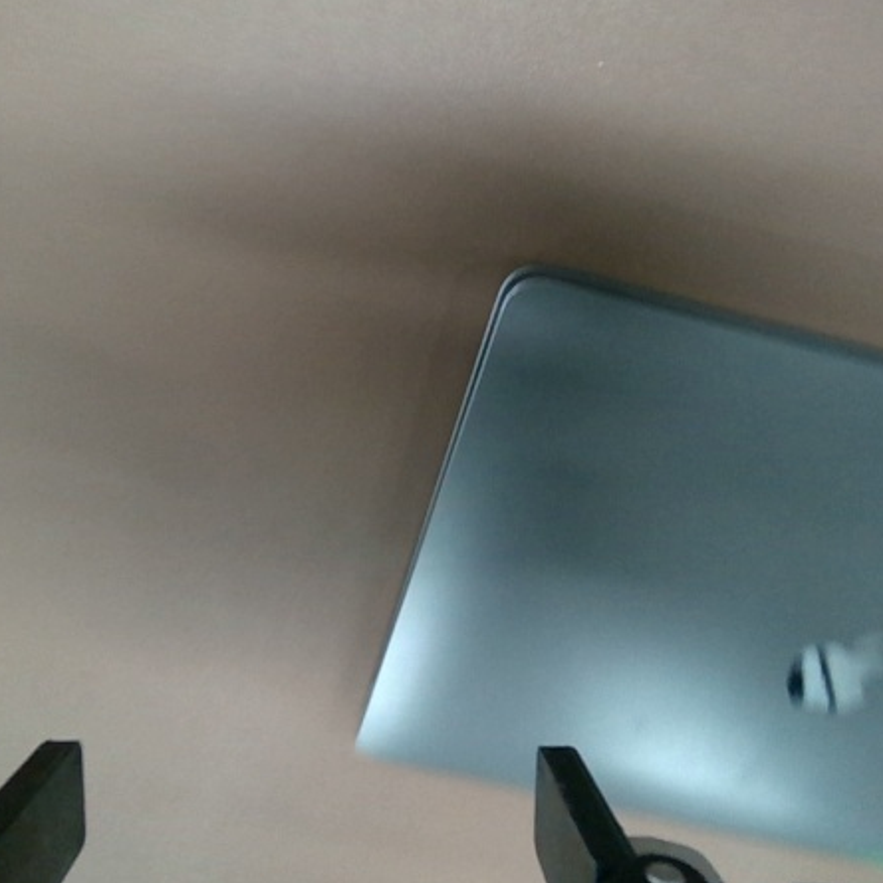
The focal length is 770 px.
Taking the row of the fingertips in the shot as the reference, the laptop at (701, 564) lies above it.
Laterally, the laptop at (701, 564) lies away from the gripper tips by 12.4 centimeters to the right.
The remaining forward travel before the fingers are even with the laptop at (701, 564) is 9.4 centimeters.
